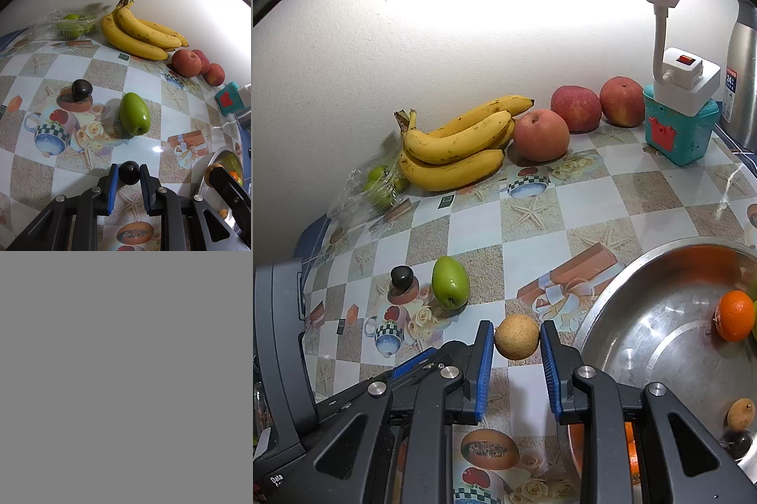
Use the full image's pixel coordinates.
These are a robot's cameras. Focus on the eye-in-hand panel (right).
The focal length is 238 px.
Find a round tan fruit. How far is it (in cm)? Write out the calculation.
Pixel: (517, 336)
Opposite edges: (515, 360), (518, 313)
Size in the image = √((518 − 515)² + (360 − 313)²) = 47 px
Real size ≈ 2.6 cm
Distance = focal length × real size ÷ size in the image = 238 × 2.6 ÷ 47 = 13.2 cm
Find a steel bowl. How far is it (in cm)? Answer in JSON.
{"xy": [616, 287], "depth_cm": 15.8}
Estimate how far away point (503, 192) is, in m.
0.280
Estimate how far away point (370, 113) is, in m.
0.320
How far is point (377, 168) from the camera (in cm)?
39.2
